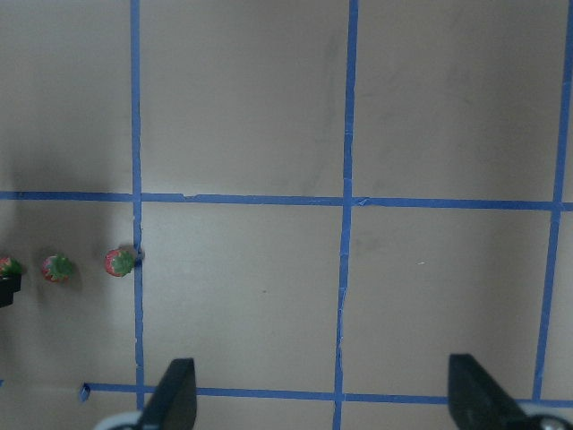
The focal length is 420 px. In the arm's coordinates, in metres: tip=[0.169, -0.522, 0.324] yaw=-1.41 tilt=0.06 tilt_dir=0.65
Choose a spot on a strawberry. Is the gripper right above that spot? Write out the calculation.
Strawberry: at (120, 262)
Going straight down, the gripper lands at: (309, 251)
Offset right in the picture ≈ -0.210 m
Offset up in the picture ≈ -0.002 m
Picture right, in the arm's axes = (cos(yaw), sin(yaw)) = (cos(-1.41), sin(-1.41)) = (0.160, -0.987)
Picture up, in the arm's axes = (-sin(yaw), cos(yaw)) = (0.987, 0.160)
Move = offset right × picture right + offset up × picture up = -0.210 × (0.160, -0.987) + (-0.002) × (0.987, 0.160) = (-0.036, 0.207) m
Goal = tip + move = (0.169, -0.522) + (-0.036, 0.207) = (0.133, -0.315) m
Distance to move = √((-0.036)² + 0.207²) = 0.210 m
Lined up (within 0.02 m)? 0.210 ≥ 0.02, so no
